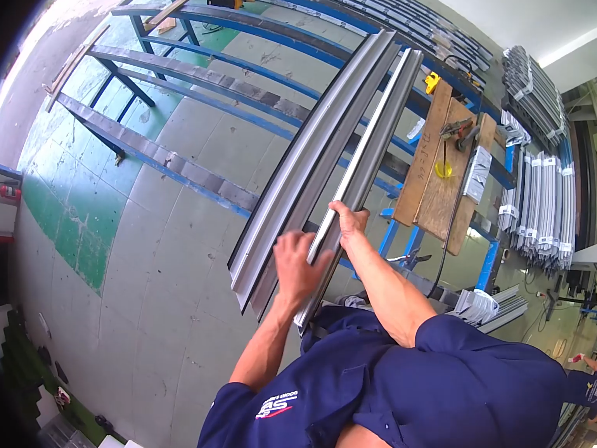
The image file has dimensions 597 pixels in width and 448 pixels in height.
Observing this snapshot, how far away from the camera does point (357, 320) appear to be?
0.505 m

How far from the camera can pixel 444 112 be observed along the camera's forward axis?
2.175 feet

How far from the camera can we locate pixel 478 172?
63.4 cm

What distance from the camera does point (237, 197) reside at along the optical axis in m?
0.632

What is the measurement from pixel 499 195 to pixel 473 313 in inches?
62.71

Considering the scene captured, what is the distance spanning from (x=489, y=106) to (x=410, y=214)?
2.423ft

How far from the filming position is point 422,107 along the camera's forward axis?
0.727m

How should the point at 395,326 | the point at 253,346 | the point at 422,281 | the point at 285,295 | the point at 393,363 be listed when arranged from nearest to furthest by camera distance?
the point at 393,363, the point at 395,326, the point at 253,346, the point at 285,295, the point at 422,281

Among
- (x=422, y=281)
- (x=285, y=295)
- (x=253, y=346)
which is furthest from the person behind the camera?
(x=422, y=281)

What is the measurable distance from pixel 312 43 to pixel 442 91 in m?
0.514

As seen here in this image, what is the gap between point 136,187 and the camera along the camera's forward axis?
1385mm

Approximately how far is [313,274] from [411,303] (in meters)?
0.210

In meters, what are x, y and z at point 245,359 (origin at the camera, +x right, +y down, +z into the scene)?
(-0.117, 0.270, 0.418)

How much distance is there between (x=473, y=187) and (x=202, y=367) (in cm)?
179.4

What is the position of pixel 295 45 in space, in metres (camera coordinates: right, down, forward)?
(-0.040, -0.652, 0.698)

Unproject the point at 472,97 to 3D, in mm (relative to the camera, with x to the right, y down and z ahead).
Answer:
(757, -586, 753)

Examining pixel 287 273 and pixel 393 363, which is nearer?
pixel 393 363

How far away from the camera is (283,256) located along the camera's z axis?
504 millimetres

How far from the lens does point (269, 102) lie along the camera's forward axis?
0.652 meters

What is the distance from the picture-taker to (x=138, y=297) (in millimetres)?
1328

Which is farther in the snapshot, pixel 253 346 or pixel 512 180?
pixel 512 180

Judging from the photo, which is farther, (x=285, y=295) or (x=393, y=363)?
(x=285, y=295)

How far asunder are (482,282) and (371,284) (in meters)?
0.600
